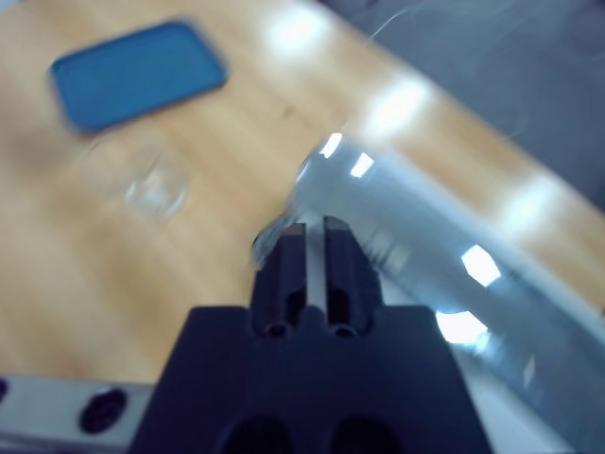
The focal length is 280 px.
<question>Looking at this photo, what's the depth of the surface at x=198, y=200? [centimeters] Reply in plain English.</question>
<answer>The depth of the surface at x=198, y=200 is 36.2 centimeters.</answer>
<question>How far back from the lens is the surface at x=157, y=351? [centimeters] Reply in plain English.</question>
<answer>From the lens, the surface at x=157, y=351 is about 29.5 centimeters away.</answer>
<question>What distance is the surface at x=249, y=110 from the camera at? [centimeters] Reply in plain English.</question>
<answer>The surface at x=249, y=110 has a depth from the camera of 42.5 centimeters.</answer>
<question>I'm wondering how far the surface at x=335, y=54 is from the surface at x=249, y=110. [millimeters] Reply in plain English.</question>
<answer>A string stretched from the surface at x=249, y=110 to the surface at x=335, y=54 would measure 197 millimeters.</answer>
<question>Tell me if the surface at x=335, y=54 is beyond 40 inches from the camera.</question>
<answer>no</answer>
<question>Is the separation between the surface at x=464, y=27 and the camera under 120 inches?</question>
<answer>yes</answer>
